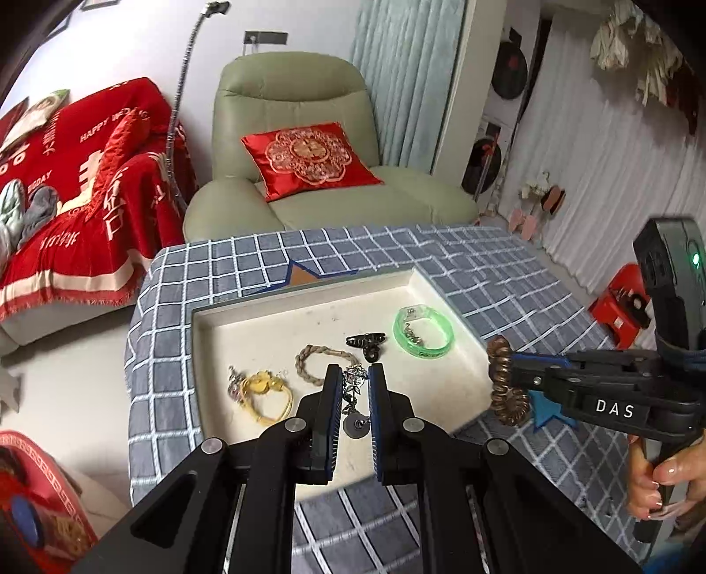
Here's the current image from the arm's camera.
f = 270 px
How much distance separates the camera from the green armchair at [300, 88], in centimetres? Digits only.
91.0
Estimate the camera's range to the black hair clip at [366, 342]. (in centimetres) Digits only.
27.7
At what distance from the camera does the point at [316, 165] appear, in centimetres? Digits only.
82.7
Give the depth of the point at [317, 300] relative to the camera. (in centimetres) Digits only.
32.6
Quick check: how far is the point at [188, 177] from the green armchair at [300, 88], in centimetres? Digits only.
68.4
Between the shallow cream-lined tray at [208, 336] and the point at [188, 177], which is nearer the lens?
shallow cream-lined tray at [208, 336]
